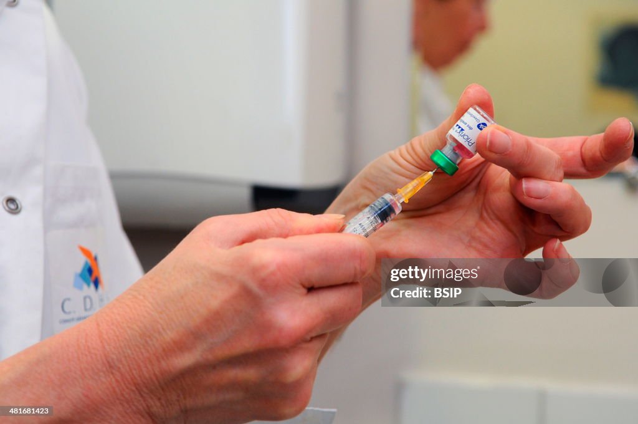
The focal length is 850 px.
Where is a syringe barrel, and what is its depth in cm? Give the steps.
Pixel: (374, 216)
Edges: (341, 232), (397, 201)
Apparent size = √((397 - 341)² + (232 - 201)²) = 64 px
Actual size ≈ 3.0 cm
Distance = focal length · actual size / apparent size = 850 · 3.0 / 64 = 39.8 cm
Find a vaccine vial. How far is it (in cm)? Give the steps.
Pixel: (461, 139)
Edges: (441, 169), (483, 110)
Apparent size = √((483 - 441)² + (169 - 110)²) = 72 px
Actual size ≈ 3.5 cm
Distance = focal length · actual size / apparent size = 850 · 3.5 / 72 = 41.3 cm
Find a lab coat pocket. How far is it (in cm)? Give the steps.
Pixel: (73, 247)
Edges: (70, 326), (75, 165)
Apparent size = √((75 - 70)² + (326 - 165)²) = 161 px
Actual size ≈ 9.5 cm
Distance = focal length · actual size / apparent size = 850 · 9.5 / 161 = 50.2 cm
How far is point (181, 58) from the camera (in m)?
0.671
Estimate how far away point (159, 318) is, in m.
0.347
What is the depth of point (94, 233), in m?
0.524
